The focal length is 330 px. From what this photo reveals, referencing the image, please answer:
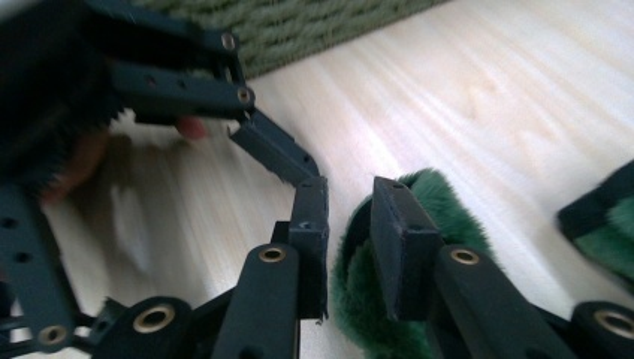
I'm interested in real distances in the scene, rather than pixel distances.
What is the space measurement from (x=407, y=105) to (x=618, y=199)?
0.099 meters

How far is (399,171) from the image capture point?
0.516 ft

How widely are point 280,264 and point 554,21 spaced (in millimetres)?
228

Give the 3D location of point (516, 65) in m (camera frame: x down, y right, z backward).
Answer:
(-0.064, 0.112, -0.181)

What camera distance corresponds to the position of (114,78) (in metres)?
0.107

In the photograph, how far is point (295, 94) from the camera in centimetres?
19.1

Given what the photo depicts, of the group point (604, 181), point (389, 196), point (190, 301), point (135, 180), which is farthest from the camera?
point (135, 180)

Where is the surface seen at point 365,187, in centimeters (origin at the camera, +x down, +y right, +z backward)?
(0.4, 2.3, -15.5)

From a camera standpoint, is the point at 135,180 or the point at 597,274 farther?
the point at 135,180

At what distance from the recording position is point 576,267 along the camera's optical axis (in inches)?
5.00

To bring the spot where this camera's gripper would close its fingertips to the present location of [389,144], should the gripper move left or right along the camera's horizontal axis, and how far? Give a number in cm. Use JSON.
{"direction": "right", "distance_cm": 2.8}

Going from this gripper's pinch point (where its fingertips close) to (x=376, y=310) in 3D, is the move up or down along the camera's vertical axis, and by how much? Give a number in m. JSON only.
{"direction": "down", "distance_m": 0.029}

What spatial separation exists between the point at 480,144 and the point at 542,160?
0.027 m

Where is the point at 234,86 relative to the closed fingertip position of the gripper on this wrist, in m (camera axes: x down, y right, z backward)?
(-0.044, -0.041, -0.016)

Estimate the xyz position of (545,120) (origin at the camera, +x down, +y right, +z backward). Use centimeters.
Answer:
(-2.9, 11.4, -16.1)

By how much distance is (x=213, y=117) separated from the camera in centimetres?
13.3

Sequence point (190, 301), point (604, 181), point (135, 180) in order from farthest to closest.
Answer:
1. point (135, 180)
2. point (190, 301)
3. point (604, 181)

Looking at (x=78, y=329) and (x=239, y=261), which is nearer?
(x=78, y=329)

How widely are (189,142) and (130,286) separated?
3.11 inches

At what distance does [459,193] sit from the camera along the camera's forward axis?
14.8cm

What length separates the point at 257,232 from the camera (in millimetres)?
151

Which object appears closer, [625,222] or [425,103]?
[625,222]

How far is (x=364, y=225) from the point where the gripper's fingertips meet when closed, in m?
0.012

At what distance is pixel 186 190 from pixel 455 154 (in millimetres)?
136

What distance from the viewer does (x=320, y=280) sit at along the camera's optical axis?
7.4 centimetres

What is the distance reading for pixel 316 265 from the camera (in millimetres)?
73

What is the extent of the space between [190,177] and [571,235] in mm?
173
